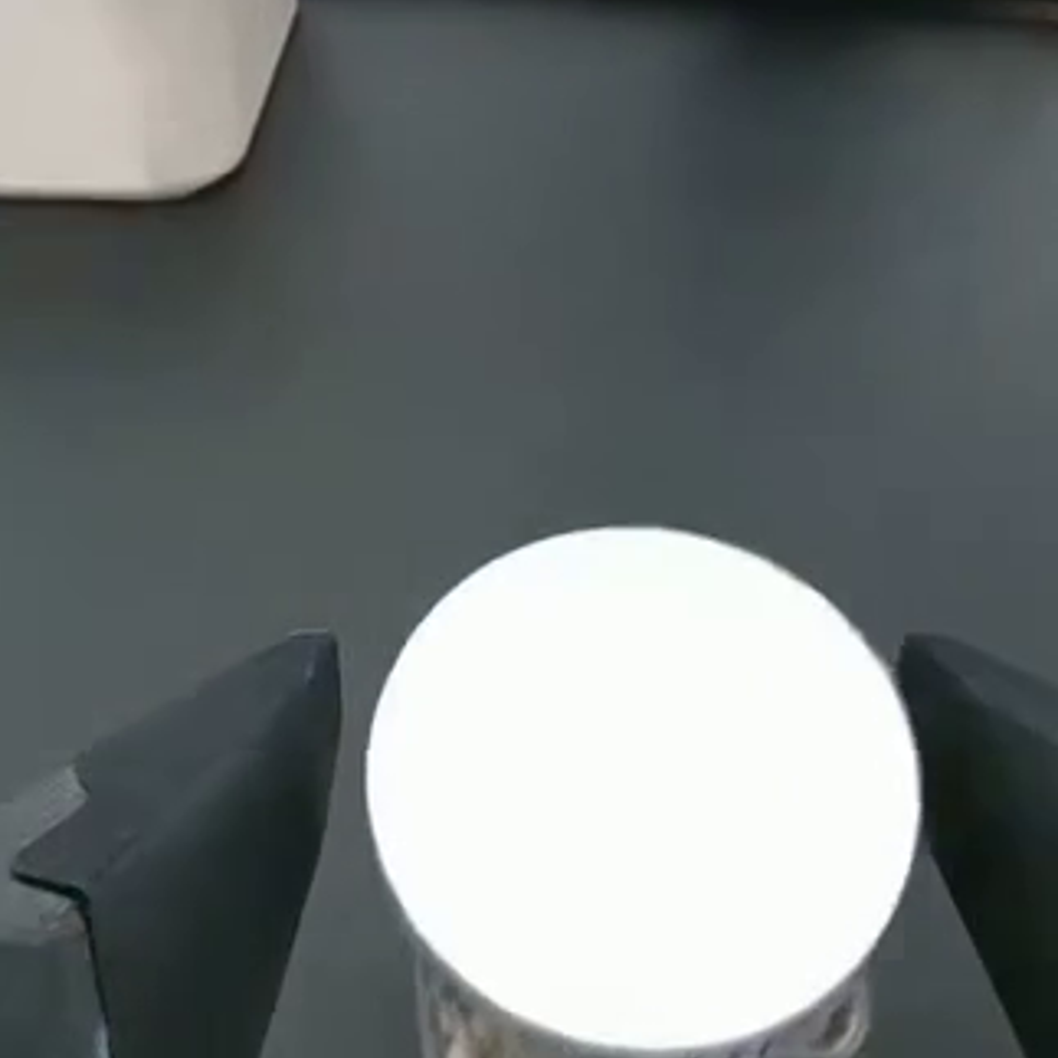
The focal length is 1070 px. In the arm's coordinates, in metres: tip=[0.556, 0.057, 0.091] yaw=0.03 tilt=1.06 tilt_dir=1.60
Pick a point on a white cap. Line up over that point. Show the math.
White cap: pixel (646, 781)
Where the gripper would land: (618, 696)
Gap right in the image ≈ 0.000 m
Gap up in the image ≈ -0.020 m
Image right, in the arm's axes = (cos(yaw), sin(yaw)) = (cos(0.03), sin(0.03)) = (1.000, 0.030)
Image up, in the arm's axes = (-sin(yaw), cos(yaw)) = (-0.030, 1.000)
Move = gap right × image right + gap up × image up = 0.000 × (1.000, 0.030) + (-0.020) × (-0.030, 1.000) = (0.001, -0.020) m
Target = tip + move = (0.556, 0.057) + (0.001, -0.020) = (0.557, 0.037) m
Distance to move = √(0.001² + (-0.020)²) = 0.02002 m
Already lined up (within 0.02 m)? 0.02002 ≥ 0.02, so no
